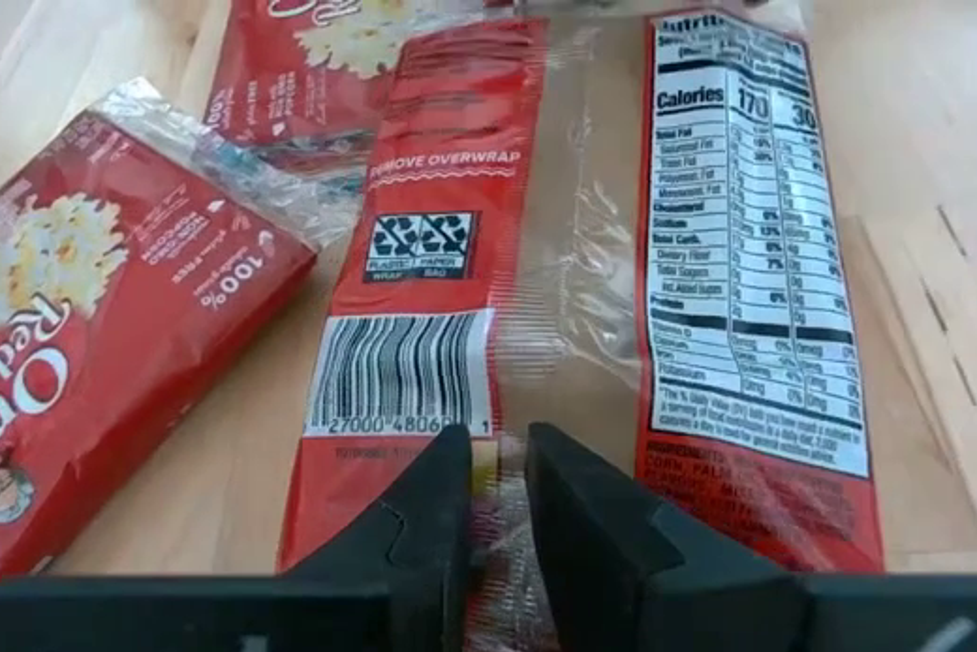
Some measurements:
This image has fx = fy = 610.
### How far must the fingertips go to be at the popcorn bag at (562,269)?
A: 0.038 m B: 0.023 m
A

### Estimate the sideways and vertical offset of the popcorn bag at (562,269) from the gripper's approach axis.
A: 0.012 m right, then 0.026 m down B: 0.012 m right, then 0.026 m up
B

